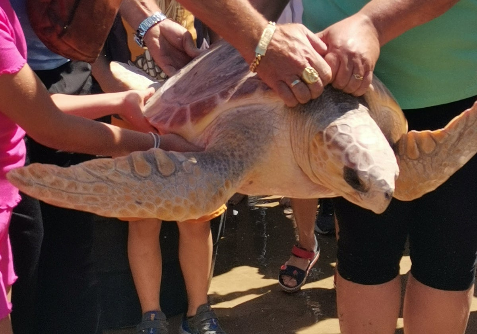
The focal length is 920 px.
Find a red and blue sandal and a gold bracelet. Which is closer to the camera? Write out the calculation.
Red and blue sandal: pixel (297, 270), depth ≈ 219.8 cm
Gold bracelet: pixel (262, 45), depth ≈ 124.6 cm
Compare the depths: 124.6 < 219.8
Closer: gold bracelet
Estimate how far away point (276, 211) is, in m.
2.905
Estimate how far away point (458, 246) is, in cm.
142.7
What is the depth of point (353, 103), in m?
1.303
